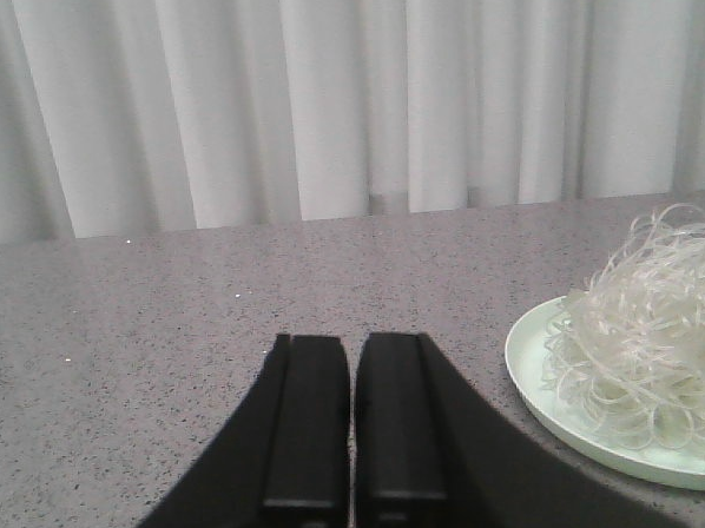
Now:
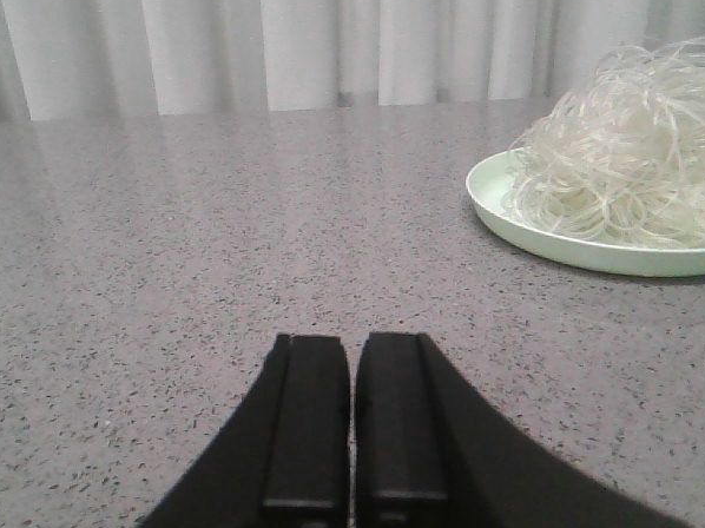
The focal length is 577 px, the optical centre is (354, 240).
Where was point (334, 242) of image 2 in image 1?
hidden
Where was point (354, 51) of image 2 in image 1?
[383, 159]
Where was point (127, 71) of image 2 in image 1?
[166, 186]
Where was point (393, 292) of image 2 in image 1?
hidden
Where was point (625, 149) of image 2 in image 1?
[668, 353]
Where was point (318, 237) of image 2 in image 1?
hidden
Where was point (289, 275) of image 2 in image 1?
hidden
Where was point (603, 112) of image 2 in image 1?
[642, 306]
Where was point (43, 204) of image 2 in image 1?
[88, 365]
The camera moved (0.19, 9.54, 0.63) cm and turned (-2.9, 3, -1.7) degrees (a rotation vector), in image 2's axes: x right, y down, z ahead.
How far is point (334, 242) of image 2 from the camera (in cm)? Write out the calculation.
Same point in image 1: hidden, so can't triangulate
Depth by eye ≈ 35.8 cm
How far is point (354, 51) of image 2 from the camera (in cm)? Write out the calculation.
Same point in image 1: (383, 159)
Lens distortion: small
Without the rotation = (383, 159) rotated by (2.9, -3, 1.7) degrees = (356, 130)
Parallax in y = 130 − 51 = 79 px
Pixels from centre = 130 − 240 = -110 px
Depth = (focal length × move down − pixels from centre × move ahead) / parallax = (577 × 9.54 − (-110) × 0.63) / 79 = (5504.58 − (-69.3)) / 79 = 5573.88 / 79 = 70.6 cm
